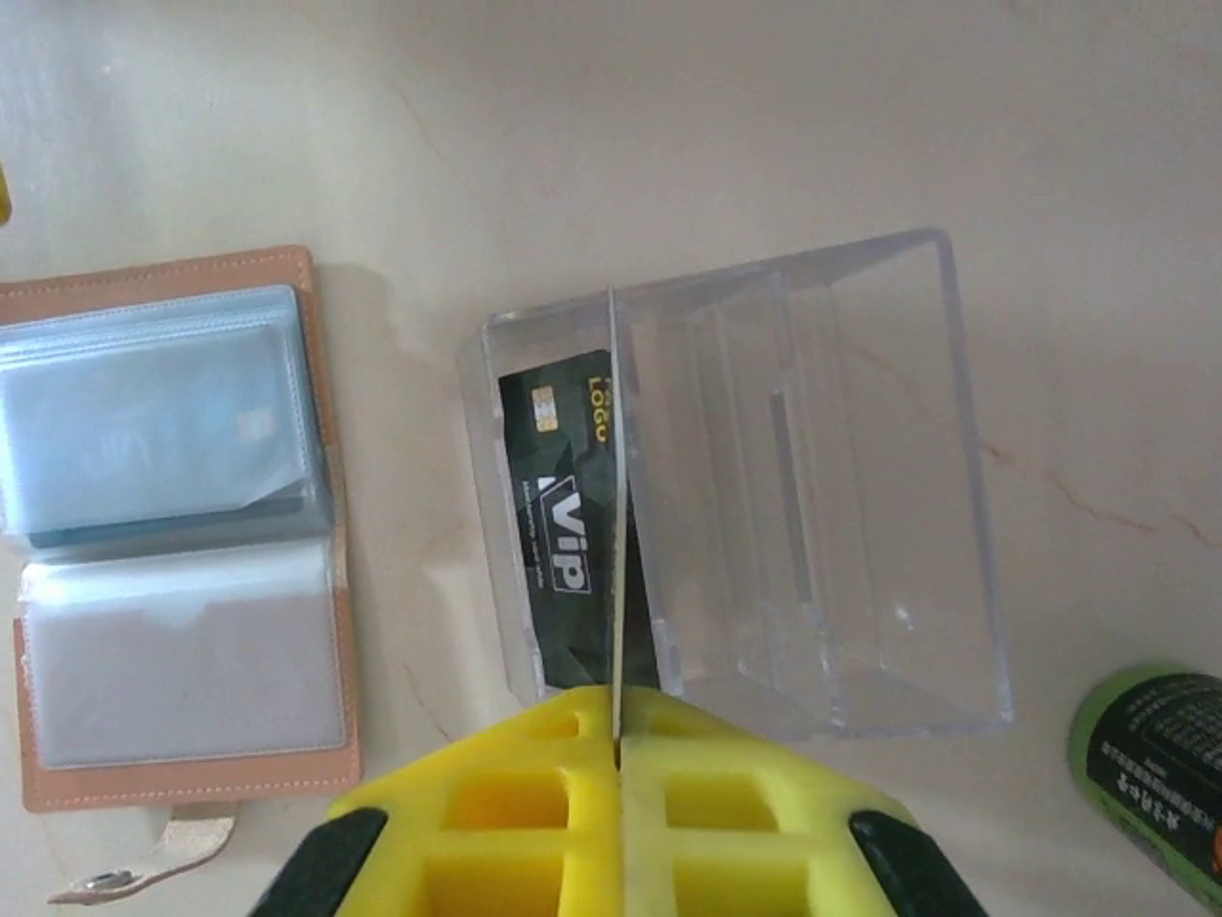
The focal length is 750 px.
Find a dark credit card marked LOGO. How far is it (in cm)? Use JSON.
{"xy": [558, 495], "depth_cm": 18.8}
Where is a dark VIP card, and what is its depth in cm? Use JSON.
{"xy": [558, 402], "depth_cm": 18.5}
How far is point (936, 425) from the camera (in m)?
0.209
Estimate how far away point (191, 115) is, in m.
0.221
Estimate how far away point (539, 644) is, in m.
0.205
